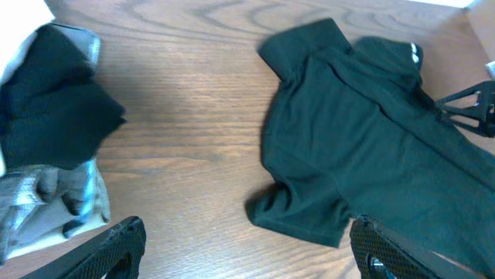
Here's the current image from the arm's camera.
Give me the fingertip distance to the fabric at <64, 115>. In inches, please. A rough figure will do. Tell me briefly.

The gap is 8 inches.

